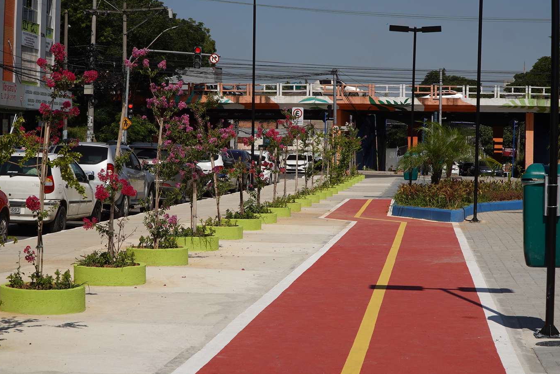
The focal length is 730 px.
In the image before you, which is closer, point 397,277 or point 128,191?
point 128,191

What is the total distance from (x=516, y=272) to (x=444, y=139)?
43.1 ft

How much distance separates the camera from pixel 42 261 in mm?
7773

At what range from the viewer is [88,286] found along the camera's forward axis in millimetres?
9140

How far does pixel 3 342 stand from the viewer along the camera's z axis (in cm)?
636

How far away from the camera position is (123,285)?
9229 millimetres

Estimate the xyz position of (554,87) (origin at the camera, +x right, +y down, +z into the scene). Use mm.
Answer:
(2629, -951, 6925)

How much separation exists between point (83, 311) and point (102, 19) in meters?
53.9

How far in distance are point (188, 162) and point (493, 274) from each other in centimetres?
518

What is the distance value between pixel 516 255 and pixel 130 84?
48.0m

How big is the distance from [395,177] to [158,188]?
40431 millimetres

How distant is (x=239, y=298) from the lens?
8760 millimetres

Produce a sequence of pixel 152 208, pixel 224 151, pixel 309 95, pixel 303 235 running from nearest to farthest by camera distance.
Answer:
pixel 303 235 < pixel 152 208 < pixel 224 151 < pixel 309 95

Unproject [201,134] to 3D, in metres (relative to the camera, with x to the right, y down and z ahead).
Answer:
(-1.39, -0.93, 12.82)

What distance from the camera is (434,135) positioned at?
78.1 feet

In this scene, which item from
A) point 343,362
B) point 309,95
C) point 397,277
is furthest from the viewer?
point 309,95

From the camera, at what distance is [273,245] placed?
13807 millimetres

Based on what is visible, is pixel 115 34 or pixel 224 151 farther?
pixel 115 34

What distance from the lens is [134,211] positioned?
2228cm

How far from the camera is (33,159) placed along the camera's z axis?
15.0m

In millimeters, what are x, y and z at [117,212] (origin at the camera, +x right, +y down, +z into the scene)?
(-4097, 655, 18472)

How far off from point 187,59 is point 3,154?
6289cm

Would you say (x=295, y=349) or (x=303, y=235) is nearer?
(x=295, y=349)
